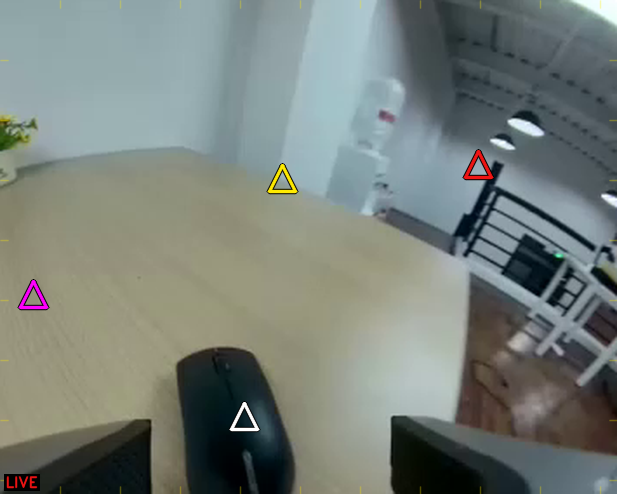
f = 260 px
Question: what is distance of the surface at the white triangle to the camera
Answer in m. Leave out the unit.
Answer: 0.111

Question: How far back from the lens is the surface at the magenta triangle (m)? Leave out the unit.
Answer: 0.171

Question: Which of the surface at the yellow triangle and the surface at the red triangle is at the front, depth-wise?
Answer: surface at the yellow triangle

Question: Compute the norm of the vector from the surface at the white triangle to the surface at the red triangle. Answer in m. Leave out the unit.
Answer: 6.443

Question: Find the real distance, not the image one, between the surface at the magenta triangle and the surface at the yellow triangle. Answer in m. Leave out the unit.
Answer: 1.078

